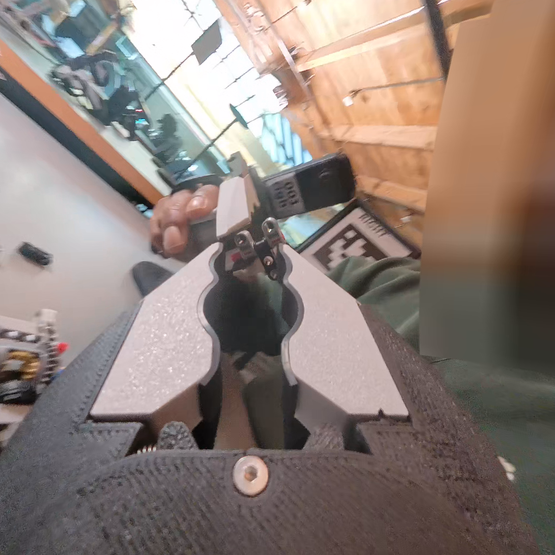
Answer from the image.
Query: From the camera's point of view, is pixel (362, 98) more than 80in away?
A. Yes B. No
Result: A. Yes
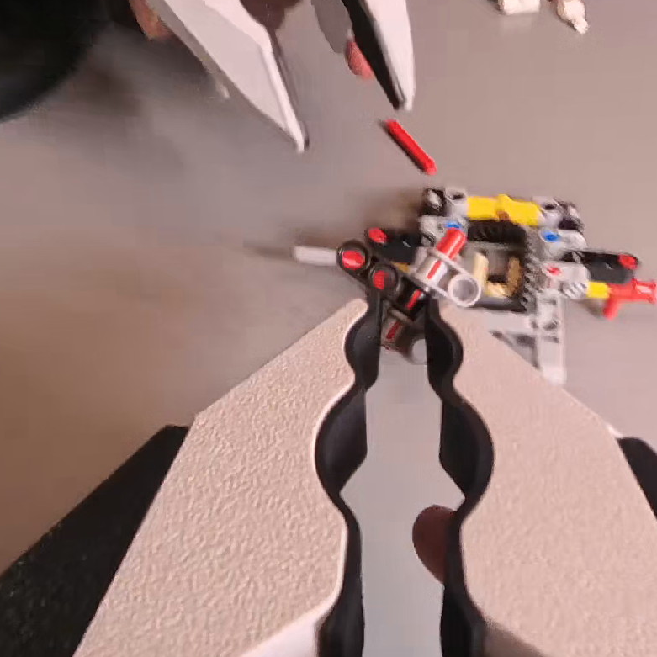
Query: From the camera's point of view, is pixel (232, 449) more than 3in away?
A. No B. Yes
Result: B. Yes
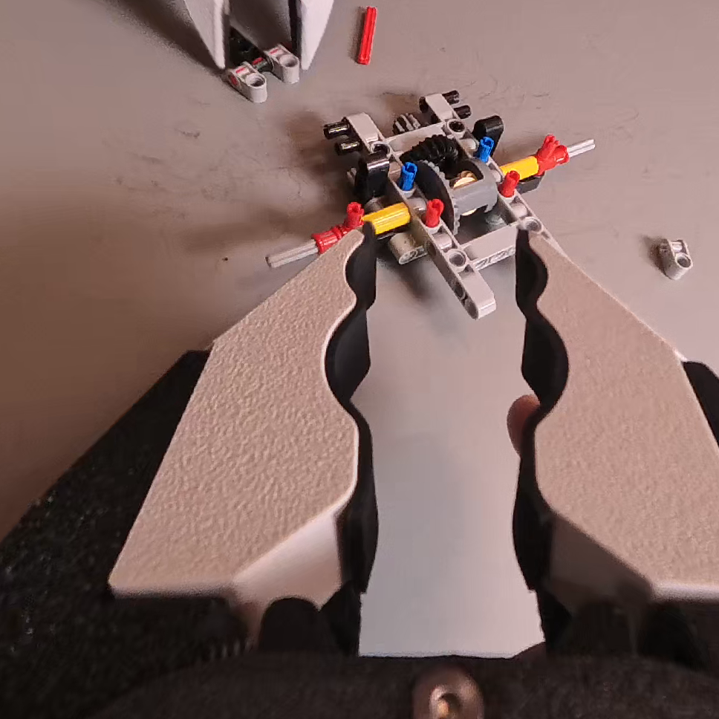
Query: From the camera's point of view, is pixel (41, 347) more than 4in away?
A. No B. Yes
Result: B. Yes
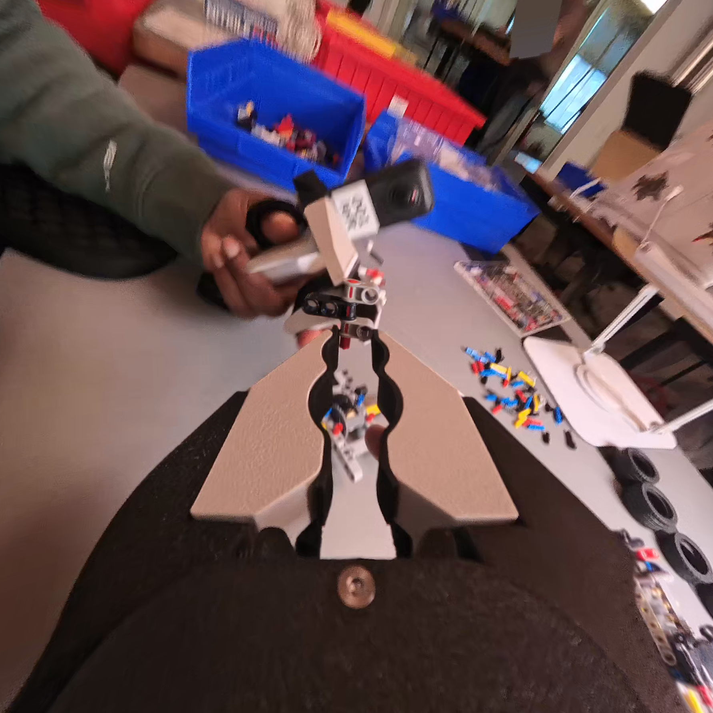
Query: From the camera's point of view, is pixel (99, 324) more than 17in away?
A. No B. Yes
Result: A. No
